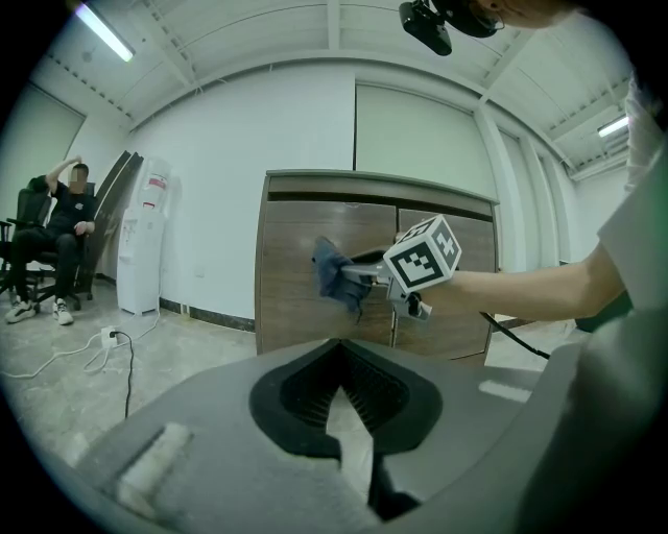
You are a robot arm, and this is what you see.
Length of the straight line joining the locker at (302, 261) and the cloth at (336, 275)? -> around 12.8 cm
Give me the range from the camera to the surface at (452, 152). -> around 108.9 cm
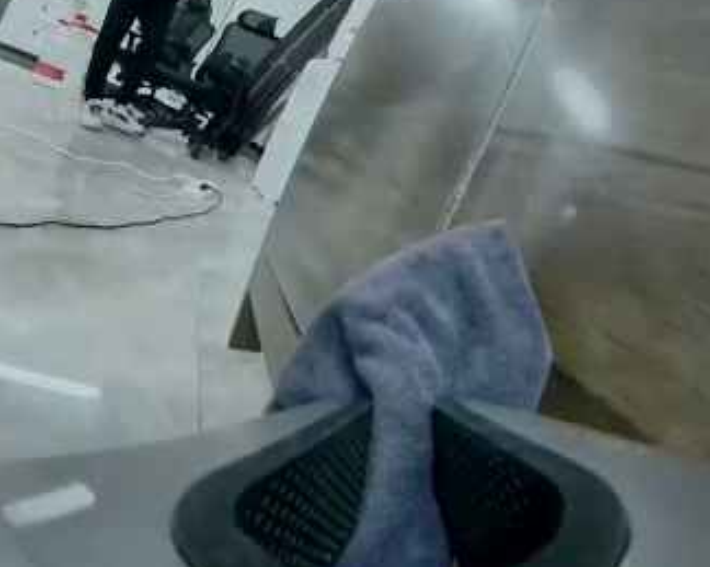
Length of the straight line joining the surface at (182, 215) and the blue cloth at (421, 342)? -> around 112.5 cm
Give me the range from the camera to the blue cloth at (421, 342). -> around 11.1 cm
